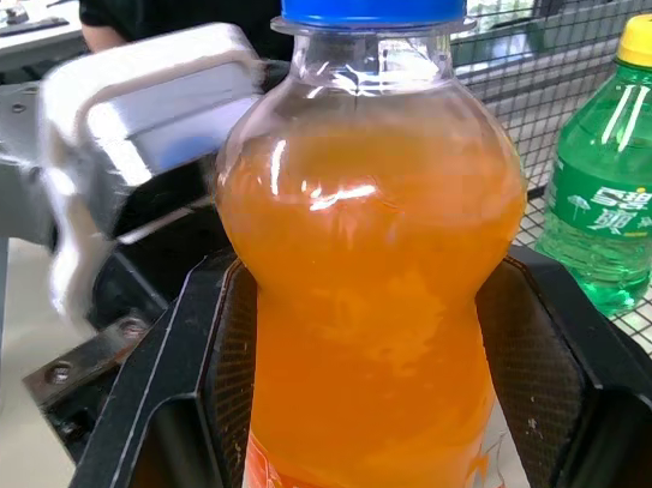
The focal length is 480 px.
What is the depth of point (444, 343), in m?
0.09
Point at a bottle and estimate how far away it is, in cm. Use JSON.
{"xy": [371, 184], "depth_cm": 7.1}
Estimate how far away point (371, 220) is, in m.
0.07
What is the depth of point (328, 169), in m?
0.07
